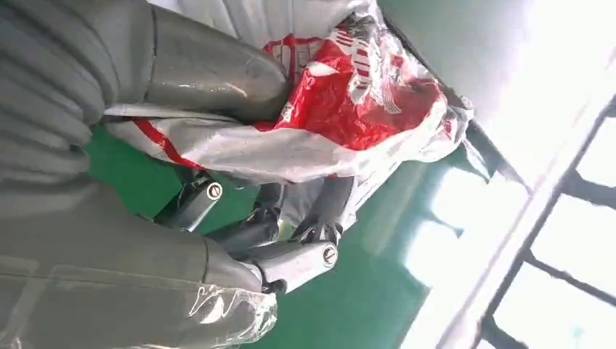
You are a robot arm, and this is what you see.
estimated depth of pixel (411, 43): 0.268 meters
